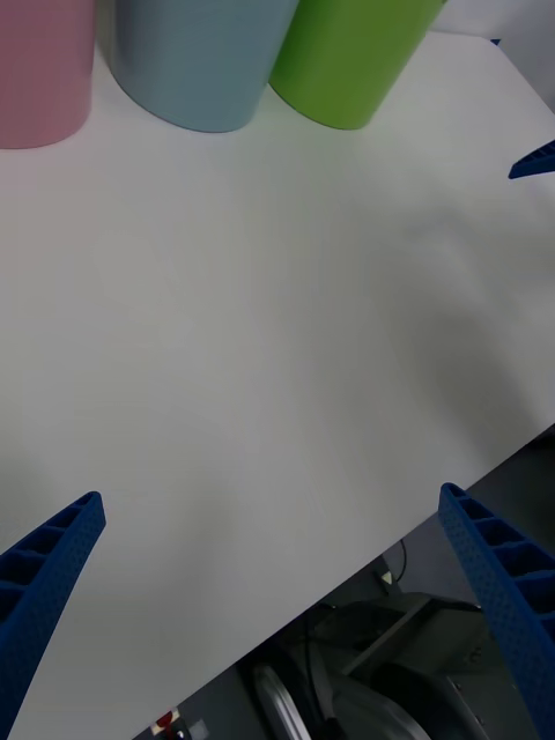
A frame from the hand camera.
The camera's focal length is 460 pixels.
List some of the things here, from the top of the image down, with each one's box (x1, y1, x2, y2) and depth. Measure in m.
1. pink cup: [0, 0, 95, 148], 0.297 m
2. light blue cup: [111, 0, 298, 132], 0.376 m
3. green cup: [271, 0, 445, 130], 0.454 m

